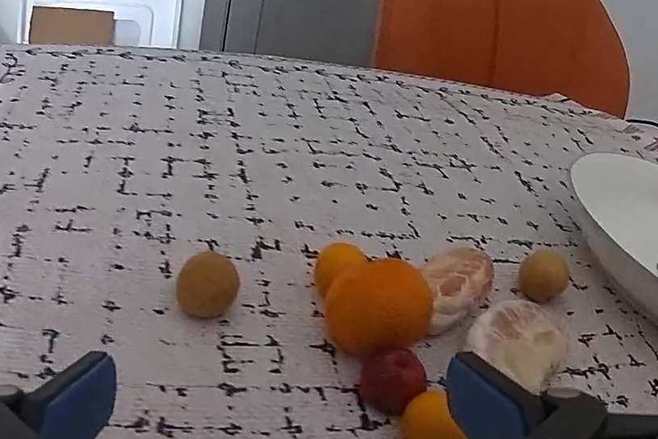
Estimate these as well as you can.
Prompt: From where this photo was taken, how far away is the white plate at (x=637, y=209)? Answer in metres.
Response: That's 0.372 metres.

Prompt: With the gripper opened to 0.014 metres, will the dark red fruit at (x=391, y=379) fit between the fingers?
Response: no

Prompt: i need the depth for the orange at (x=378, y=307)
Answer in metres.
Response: Estimated at 0.221 metres.

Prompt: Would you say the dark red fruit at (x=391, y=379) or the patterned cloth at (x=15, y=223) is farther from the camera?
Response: The patterned cloth lies farther out.

